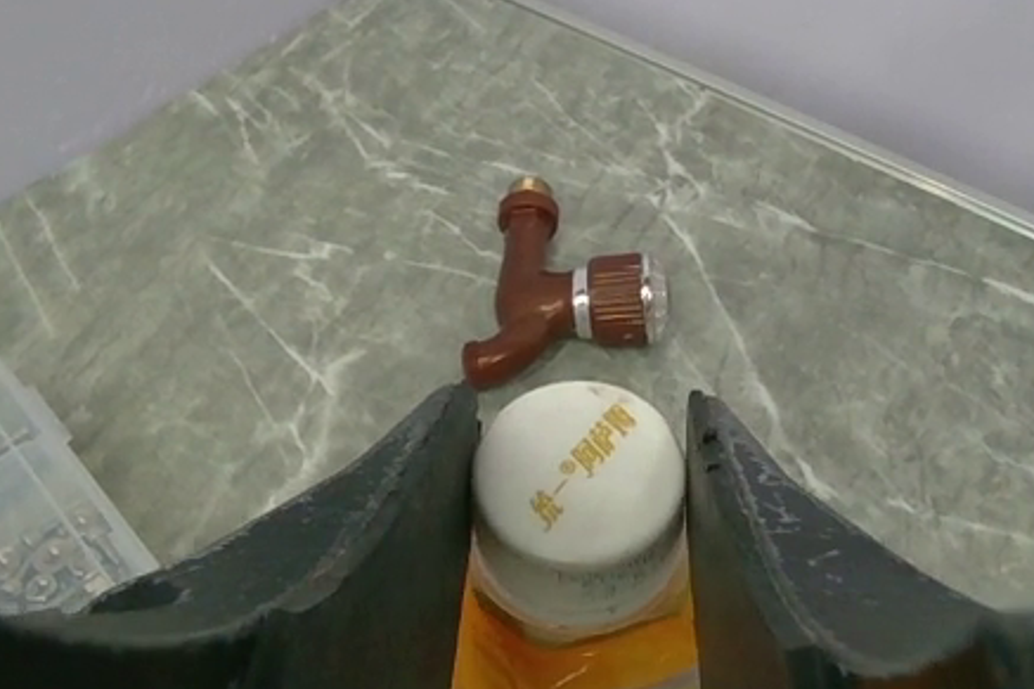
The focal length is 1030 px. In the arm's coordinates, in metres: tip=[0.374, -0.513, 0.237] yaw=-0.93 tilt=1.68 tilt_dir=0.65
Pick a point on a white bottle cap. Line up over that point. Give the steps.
White bottle cap: at (576, 453)
Spot straight below the gripper: (585, 415)
Offset right in the picture ~ -0.001 m
Offset up in the picture ~ -0.010 m
Picture right, in the arm's axes = (cos(yaw), sin(yaw)) = (cos(-0.93), sin(-0.93)) = (0.598, -0.802)
Picture up, in the arm's axes = (-sin(yaw), cos(yaw)) = (0.802, 0.598)
Move = offset right * picture right + offset up * picture up = -0.001 * (0.598, -0.802) + (-0.010) * (0.802, 0.598) = (-0.009, -0.005) m
New position = tip + move = (0.374, -0.513) + (-0.009, -0.005) = (0.365, -0.518) m
Distance to move = sqrt((-0.009)**2 + (-0.005)**2) = 0.010 m
Lined up to begin with (within 0.02 m)? 0.010 < 0.02, so yes
